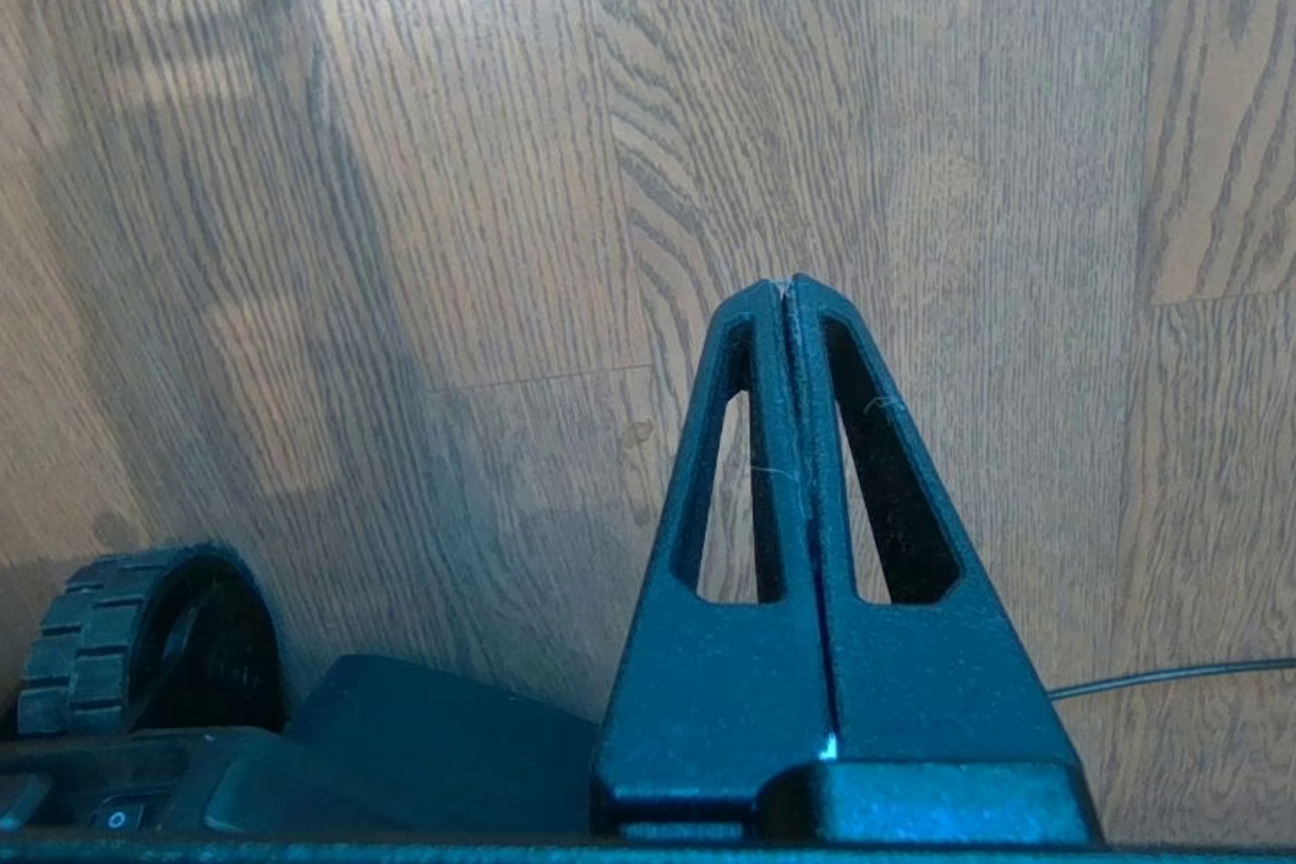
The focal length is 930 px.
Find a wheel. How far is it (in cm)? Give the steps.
Position in the image: (156, 656)
Edge pixels: (32, 643), (274, 635)
Size in pixels = √((274 - 32)² + (643 - 635)²) = 242 px
True size ≈ 12.2 cm
Depth = focal length × true size / size in pixels = 930 × 12.2 / 242 = 46.9 cm
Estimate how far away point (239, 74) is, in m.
0.436
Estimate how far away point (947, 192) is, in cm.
45.2
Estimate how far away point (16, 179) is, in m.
0.459
